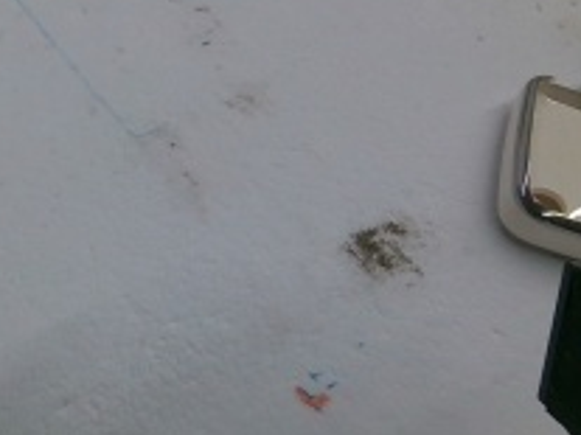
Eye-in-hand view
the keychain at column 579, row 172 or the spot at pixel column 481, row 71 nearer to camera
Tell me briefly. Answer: Closer: the keychain at column 579, row 172
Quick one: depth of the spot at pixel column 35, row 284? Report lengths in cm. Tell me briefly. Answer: 16.6 centimeters.
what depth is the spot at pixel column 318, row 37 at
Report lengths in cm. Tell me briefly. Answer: Maybe 25.0 centimeters.
